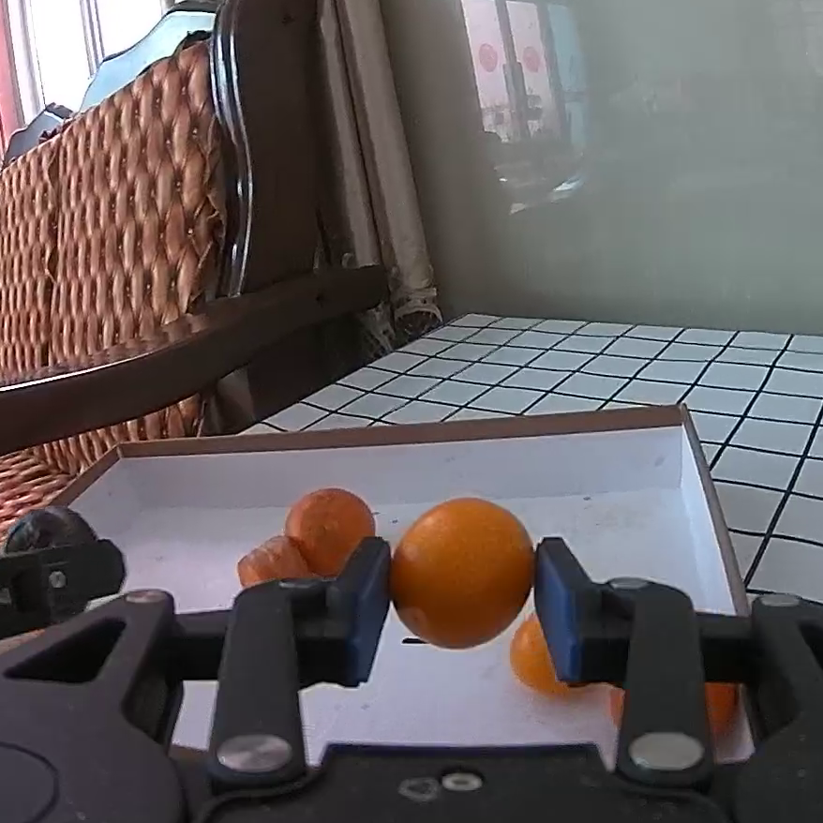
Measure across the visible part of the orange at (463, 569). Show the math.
Real size ≈ 3.1 cm
Opposite edges: (423, 637), (501, 507)
Size in pixels = √((501 - 423)² + (637 - 507)²) = 152 px
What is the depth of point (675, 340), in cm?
54.7
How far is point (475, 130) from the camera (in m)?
0.666
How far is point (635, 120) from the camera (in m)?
0.566
